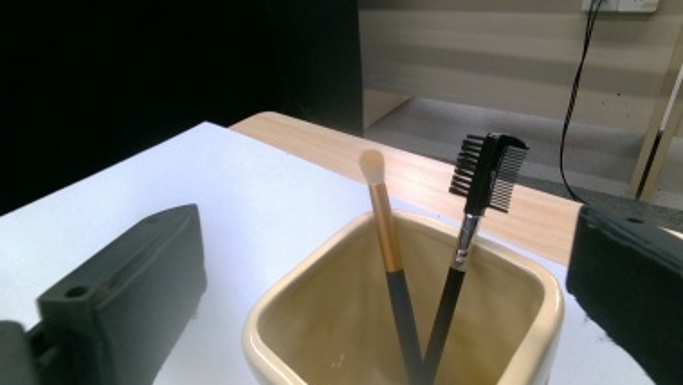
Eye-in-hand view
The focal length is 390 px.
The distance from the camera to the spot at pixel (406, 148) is 1745 mm.
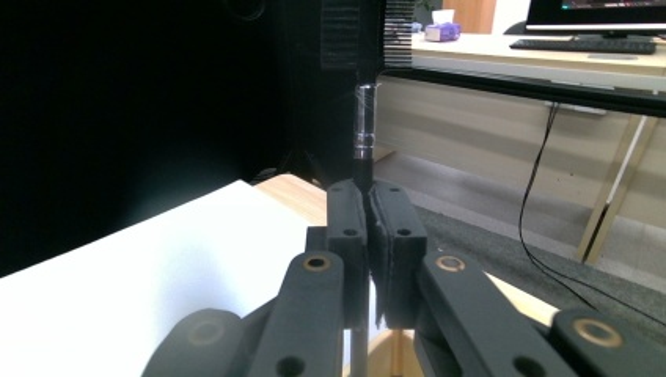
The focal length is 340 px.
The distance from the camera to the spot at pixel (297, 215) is 516 mm.
